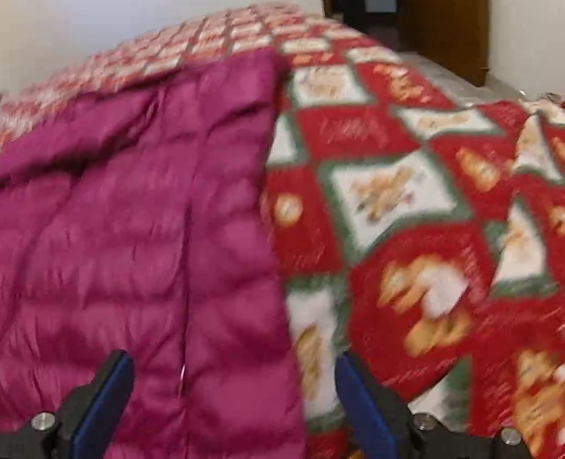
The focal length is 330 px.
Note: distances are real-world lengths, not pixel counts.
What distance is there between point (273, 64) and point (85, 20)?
179.3cm

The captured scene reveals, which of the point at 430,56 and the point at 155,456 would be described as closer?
the point at 155,456

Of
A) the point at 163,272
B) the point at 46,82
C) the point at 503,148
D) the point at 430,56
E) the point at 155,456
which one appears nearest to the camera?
the point at 155,456

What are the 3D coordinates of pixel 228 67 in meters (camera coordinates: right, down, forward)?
(-0.050, -0.168, 0.311)

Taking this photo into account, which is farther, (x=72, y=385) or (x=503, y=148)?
(x=503, y=148)

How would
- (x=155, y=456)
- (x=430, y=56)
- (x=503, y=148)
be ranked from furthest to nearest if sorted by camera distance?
(x=430, y=56) → (x=503, y=148) → (x=155, y=456)

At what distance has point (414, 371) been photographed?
0.11m

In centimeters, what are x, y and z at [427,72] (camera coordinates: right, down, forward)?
(92.8, -98.6, 176.6)

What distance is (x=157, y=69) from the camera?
1.742 ft

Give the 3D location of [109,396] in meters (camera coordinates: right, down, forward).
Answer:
(-0.048, 0.047, 0.076)

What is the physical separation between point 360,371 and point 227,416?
0.180 feet

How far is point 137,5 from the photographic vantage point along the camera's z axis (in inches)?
56.04

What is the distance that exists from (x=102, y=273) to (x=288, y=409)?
11.2 centimetres

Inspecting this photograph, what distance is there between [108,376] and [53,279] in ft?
0.34

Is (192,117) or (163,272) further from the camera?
(192,117)

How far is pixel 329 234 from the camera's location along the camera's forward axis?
166mm

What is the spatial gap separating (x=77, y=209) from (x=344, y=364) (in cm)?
18.5

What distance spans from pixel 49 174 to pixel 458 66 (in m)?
2.52

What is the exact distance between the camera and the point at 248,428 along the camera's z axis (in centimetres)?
10.7

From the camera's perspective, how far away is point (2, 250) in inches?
6.79

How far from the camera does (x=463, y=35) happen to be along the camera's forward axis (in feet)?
5.79

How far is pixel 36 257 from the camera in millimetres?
161

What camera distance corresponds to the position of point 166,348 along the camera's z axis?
12.9 centimetres
